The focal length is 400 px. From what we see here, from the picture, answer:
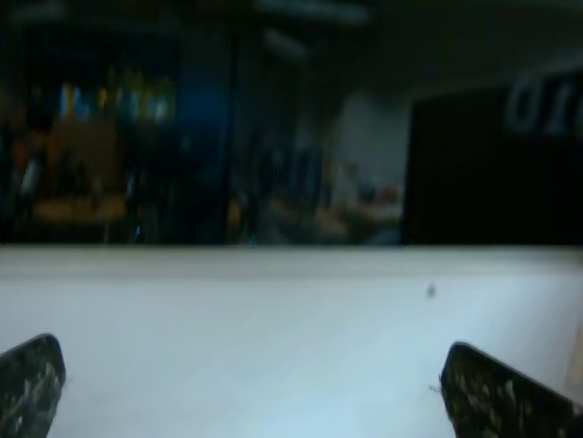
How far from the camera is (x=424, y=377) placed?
2.389 feet

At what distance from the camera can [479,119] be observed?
71.5cm

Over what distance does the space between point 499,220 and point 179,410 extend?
658 millimetres

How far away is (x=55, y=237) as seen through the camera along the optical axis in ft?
1.846

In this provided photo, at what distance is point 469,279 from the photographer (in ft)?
2.324

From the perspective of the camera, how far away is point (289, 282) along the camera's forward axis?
0.616 meters

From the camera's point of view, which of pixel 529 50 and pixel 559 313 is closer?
pixel 529 50

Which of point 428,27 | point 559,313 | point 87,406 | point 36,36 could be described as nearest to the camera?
point 36,36

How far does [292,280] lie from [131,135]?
1.069ft

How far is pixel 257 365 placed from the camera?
0.632 meters

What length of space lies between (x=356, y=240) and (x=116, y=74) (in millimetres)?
459

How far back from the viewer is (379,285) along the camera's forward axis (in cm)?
66.2

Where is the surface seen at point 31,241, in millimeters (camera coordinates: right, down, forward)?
(-384, 33, 554)

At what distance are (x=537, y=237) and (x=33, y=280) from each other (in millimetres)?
876

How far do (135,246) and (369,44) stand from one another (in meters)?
0.483

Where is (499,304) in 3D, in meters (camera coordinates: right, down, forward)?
(0.371, 0.152, 0.737)

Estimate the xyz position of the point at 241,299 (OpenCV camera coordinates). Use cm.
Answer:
(-7.7, 12.2, 60.0)

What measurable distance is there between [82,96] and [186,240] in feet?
0.844

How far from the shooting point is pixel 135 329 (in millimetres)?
565

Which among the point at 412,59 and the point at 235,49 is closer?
the point at 235,49

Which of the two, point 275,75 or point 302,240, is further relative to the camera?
point 302,240

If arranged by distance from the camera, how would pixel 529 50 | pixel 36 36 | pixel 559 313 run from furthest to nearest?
pixel 559 313 > pixel 529 50 > pixel 36 36

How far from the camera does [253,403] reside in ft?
2.115
